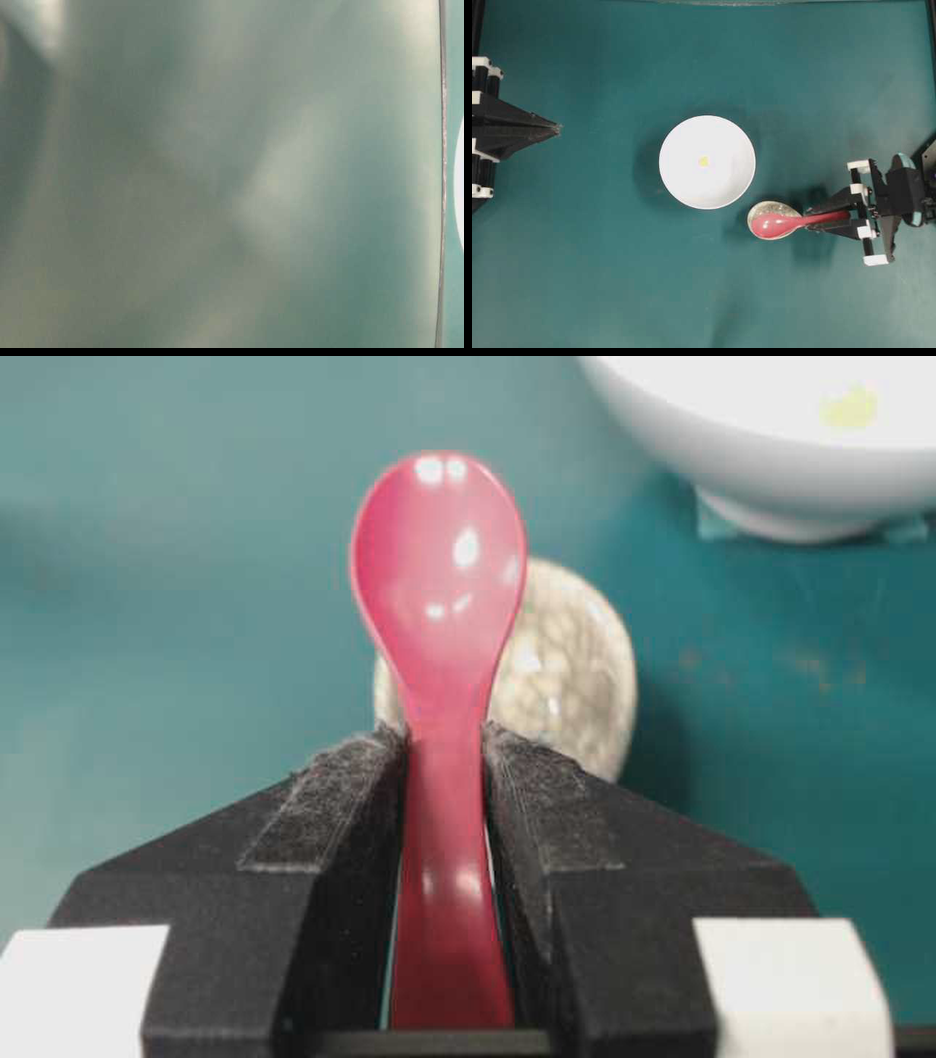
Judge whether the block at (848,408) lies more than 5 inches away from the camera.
yes

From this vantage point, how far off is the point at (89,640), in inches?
about 11.1 inches

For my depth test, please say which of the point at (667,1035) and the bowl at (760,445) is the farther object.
the bowl at (760,445)

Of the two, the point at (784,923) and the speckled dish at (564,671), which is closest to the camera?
the point at (784,923)

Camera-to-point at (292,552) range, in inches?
about 11.7 inches

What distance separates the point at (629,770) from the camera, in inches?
about 9.6 inches

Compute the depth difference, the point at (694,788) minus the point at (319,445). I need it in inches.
about -3.5 inches

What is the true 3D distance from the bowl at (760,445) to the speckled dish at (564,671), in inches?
about 2.7 inches

